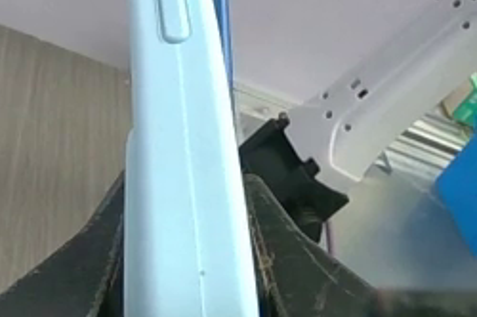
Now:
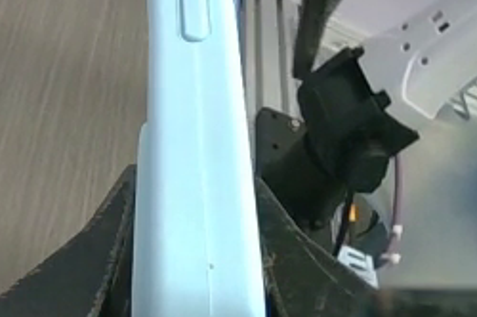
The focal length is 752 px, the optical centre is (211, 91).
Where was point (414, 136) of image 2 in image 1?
[344, 200]
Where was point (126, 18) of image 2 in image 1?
[50, 102]
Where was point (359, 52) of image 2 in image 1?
[285, 122]
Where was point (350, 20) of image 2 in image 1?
[269, 85]
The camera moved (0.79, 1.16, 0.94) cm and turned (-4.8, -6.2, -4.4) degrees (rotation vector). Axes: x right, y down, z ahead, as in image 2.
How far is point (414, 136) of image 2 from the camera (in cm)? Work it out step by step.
Same point in image 1: (344, 200)
Lens distortion: small
Without the rotation = (344, 200) rotated by (4.8, 6.2, 4.4) degrees = (422, 151)
Disparity in y = 151 − 136 = 15 px
Pixels from centre = 151 − 91 = 60 px
Depth = (focal length × move down − pixels from centre × move ahead) ÷ disparity = (752 × 1.16 − 60 × 0.94) ÷ 15 = (872.32 − 56.4) ÷ 15 = 815.92 ÷ 15 = 54.4 cm
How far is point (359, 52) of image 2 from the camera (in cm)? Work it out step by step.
Same point in image 1: (285, 122)
Lens distortion: small
Without the rotation = (285, 122) rotated by (4.8, 6.2, 4.4) degrees = (368, 68)
Disparity in y = 68 − 52 = 16 px
Pixels from centre = 68 − 91 = -23 px
Depth = (focal length × move down − pixels from centre × move ahead) ÷ disparity = (752 × 1.16 − (-23) × 0.94) ÷ 16 = (872.32 − (-21.62)) ÷ 16 = 893.94 ÷ 16 = 55.9 cm
